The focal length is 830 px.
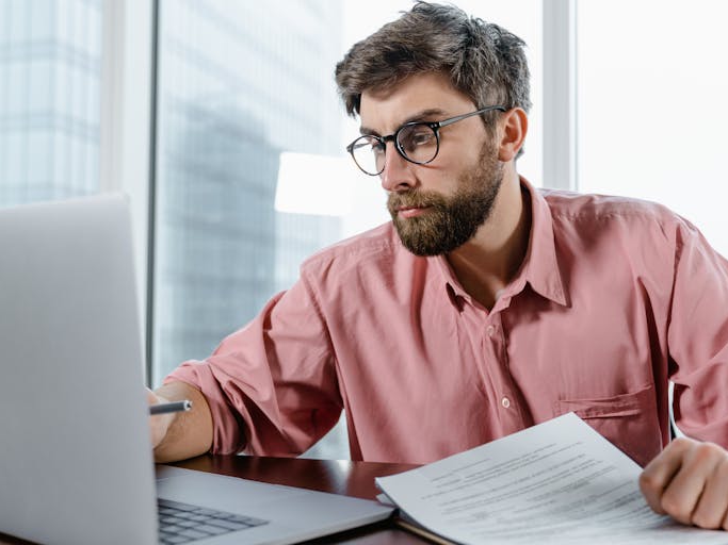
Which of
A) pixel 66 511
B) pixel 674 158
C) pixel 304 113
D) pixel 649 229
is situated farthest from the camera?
pixel 304 113

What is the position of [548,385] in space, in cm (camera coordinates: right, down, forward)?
(28, 17, 124)

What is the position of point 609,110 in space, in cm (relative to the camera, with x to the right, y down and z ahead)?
(60, -40, 201)

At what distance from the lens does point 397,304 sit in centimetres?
133

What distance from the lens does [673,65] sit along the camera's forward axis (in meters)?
1.93

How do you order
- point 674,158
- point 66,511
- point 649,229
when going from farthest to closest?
point 674,158
point 649,229
point 66,511

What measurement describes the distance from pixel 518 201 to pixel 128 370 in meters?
1.02

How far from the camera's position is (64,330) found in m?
0.57

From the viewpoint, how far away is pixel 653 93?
6.37 feet

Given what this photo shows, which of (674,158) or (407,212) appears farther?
(674,158)

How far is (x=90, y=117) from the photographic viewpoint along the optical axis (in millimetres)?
2664

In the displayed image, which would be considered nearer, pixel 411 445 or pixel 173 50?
pixel 411 445

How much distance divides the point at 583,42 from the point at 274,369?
123 cm

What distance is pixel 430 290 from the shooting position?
134 cm

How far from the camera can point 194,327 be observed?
2.64 meters

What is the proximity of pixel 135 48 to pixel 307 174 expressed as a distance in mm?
736

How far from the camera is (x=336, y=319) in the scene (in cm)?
134

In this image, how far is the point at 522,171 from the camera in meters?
2.06

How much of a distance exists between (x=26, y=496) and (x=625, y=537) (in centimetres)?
44

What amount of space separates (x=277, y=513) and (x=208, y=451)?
17.8 inches

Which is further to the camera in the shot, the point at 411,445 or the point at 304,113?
the point at 304,113

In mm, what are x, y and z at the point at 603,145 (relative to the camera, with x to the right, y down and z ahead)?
(587, -312, 2010)

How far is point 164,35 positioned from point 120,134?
38 cm
